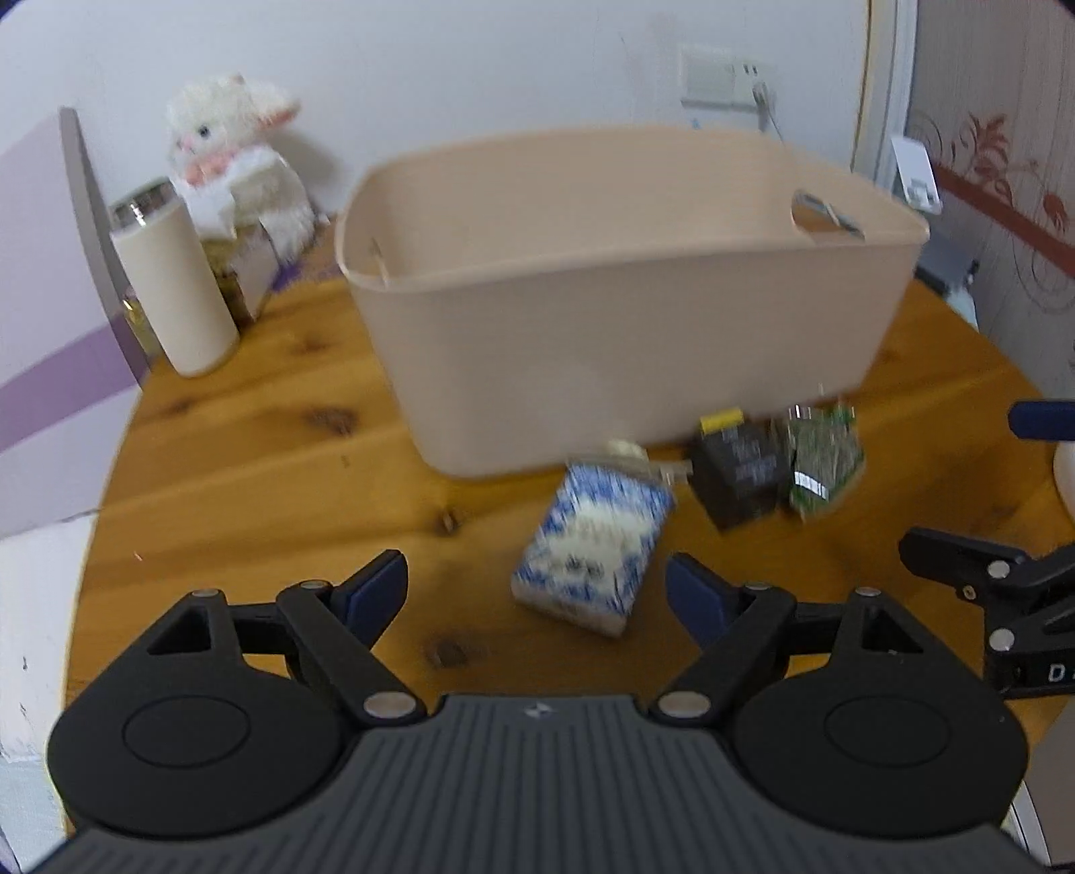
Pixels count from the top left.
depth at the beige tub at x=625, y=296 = 17.1 cm
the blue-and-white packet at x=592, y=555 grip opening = 4.7 cm
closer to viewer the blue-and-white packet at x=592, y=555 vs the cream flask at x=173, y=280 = the blue-and-white packet
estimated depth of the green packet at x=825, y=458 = 21.1 cm
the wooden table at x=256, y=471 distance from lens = 26.5 cm
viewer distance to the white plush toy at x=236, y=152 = 37.4 cm
